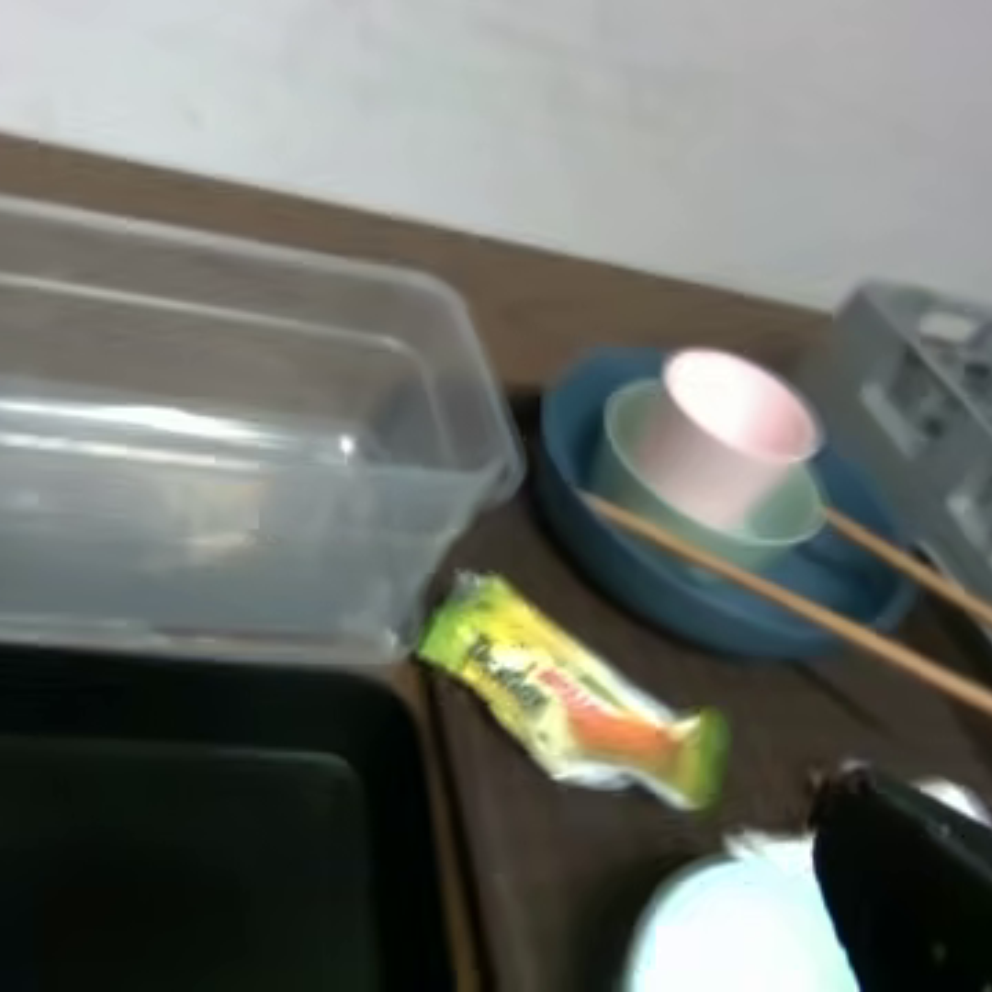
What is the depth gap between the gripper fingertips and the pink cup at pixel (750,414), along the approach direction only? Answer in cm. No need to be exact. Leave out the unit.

34

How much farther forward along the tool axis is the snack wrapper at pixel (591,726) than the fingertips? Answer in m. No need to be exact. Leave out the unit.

0.22

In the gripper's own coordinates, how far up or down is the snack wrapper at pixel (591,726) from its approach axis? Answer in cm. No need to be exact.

down by 18

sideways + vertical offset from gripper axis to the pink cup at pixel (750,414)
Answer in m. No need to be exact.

right by 0.17, then down by 0.08

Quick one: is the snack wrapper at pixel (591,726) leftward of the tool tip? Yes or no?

No

